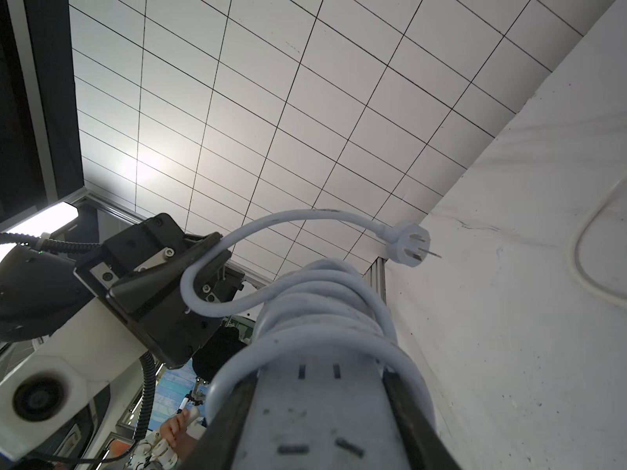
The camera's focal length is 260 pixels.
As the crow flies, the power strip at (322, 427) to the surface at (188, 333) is 163 mm.
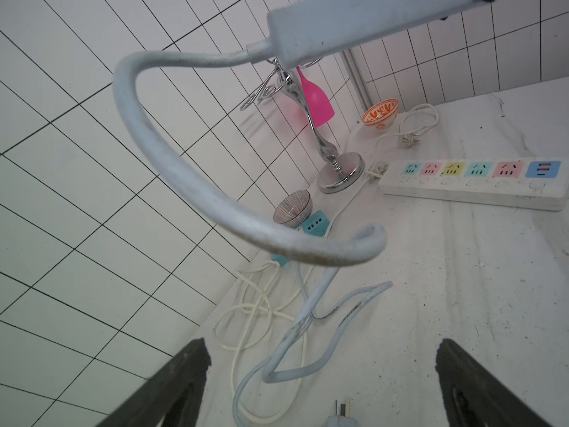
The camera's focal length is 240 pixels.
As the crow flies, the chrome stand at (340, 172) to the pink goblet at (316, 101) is 188 mm.
